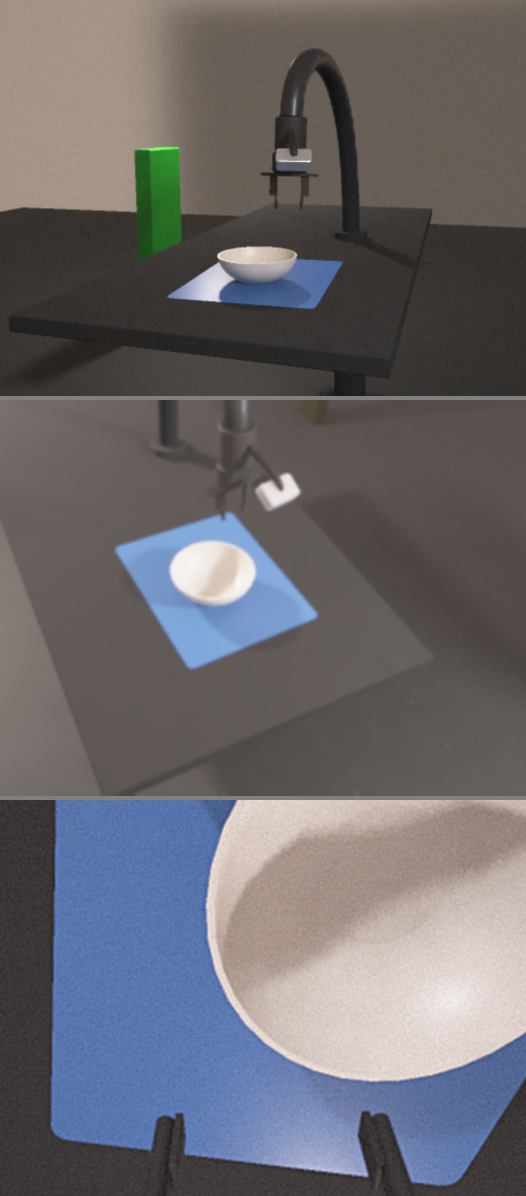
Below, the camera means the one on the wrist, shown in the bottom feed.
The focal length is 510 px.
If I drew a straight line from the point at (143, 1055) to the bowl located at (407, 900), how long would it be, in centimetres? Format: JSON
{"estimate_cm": 16.2}
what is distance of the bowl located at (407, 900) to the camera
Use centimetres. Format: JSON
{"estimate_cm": 24.9}
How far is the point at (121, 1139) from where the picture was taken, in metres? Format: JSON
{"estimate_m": 0.316}
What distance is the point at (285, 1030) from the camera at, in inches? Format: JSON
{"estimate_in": 9.3}
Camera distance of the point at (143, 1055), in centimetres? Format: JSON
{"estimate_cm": 28.5}
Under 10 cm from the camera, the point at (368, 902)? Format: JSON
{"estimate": false}
